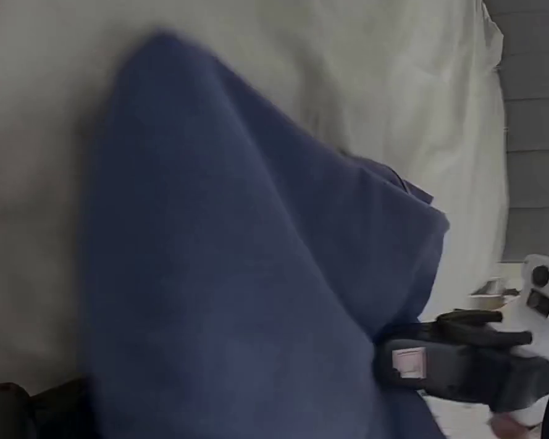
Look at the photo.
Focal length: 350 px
Q: Can you tell how far the surface at (444, 52) is from the camera? Report lengths in cm. Digits only.
A: 42.4
Q: Is the surface at (514, 28) more than 200 centimeters from where the picture was taken?
A: nope
Q: what is distance of the surface at (316, 90) to the camera
Report lengths in cm. Digits only.
A: 16.0
Q: How far back from the lens is the surface at (318, 23)? Report lengths in cm. Digits only.
A: 15.9
